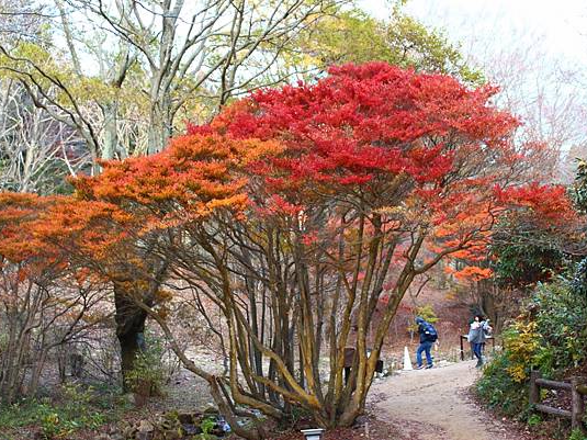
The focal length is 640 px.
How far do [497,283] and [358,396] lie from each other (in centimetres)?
398

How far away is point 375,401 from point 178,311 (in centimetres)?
509

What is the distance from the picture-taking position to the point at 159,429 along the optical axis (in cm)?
1008

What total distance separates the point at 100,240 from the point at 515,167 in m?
5.42

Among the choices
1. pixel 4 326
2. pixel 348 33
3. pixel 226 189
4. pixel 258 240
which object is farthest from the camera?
pixel 348 33

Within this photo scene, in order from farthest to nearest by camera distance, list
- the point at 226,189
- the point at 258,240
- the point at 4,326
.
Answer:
the point at 4,326 > the point at 258,240 > the point at 226,189

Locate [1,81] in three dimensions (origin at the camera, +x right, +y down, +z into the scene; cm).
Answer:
(-826, -391, 1807)

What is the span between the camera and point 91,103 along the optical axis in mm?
20481

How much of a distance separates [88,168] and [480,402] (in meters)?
21.0

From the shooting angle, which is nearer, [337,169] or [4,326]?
[337,169]

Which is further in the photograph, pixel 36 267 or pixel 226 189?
pixel 36 267

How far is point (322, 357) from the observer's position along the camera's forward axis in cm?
1889

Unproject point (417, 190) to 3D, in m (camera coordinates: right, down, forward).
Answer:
(1.51, -0.36, 7.73)

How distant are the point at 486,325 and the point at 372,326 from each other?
955 centimetres

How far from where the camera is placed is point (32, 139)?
20.6m

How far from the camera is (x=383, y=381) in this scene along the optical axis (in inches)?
569

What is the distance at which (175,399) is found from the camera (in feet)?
42.3

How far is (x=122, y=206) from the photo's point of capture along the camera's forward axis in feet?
25.3

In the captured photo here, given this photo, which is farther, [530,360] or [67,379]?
[67,379]

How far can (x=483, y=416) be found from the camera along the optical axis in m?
9.40

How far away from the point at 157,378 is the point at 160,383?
40cm

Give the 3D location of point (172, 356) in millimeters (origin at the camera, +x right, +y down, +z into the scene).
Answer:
(-2929, 3302, 15474)

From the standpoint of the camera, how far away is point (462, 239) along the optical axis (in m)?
8.47
